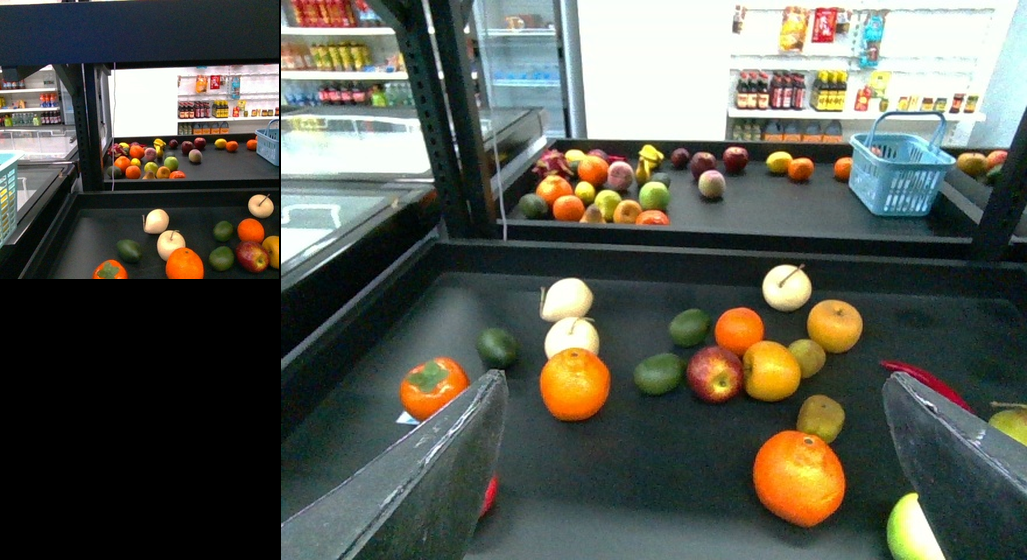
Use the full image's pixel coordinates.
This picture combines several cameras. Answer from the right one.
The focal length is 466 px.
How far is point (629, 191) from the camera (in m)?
1.387
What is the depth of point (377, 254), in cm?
83.0
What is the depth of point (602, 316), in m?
0.842
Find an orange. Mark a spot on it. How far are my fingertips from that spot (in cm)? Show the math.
Where the fingertips would meet: at (690, 391), depth ~ 10.0 cm
Orange: at (800, 476), depth ~ 47.1 cm
Ahead = object depth - fingertip depth = 47.1 - 10.0 = 37.1 cm
Right of the fingertips ~ 14.1 cm
Down from the fingertips ~ 17.2 cm
Total distance = sqrt(ahead**2 + right**2 + down**2) = sqrt(37.1**2 + 14.1**2 + 17.2**2) = 43.3 cm
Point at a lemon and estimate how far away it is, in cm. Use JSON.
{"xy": [585, 191], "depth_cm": 130.7}
